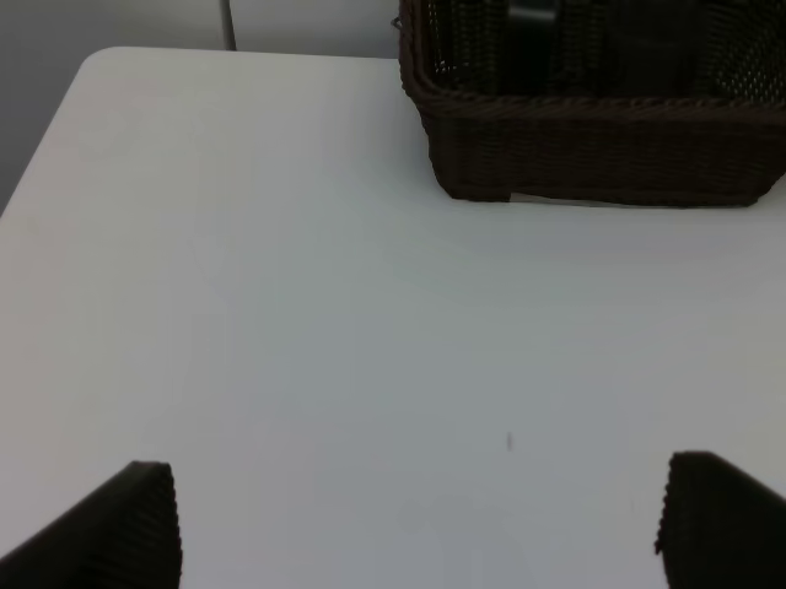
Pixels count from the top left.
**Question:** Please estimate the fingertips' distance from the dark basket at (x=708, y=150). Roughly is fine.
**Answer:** 0.43 metres

